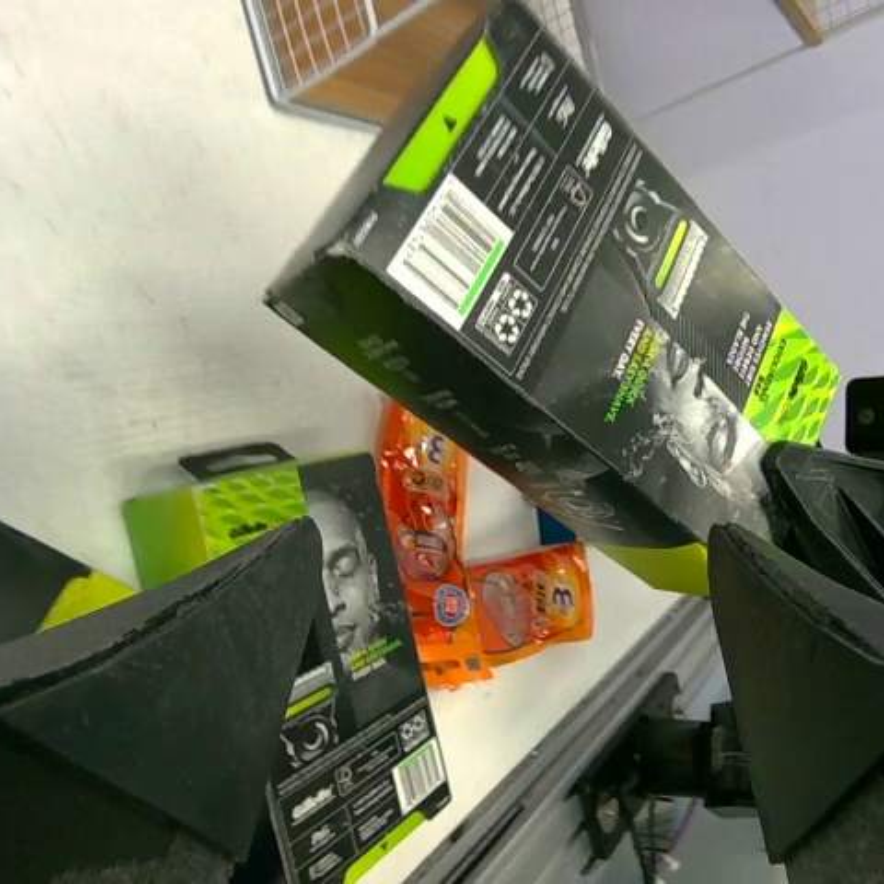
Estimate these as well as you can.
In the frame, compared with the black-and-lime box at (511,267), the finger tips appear lower.
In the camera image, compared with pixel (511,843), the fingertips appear higher.
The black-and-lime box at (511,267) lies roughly 7.2 cm from the fingertips.
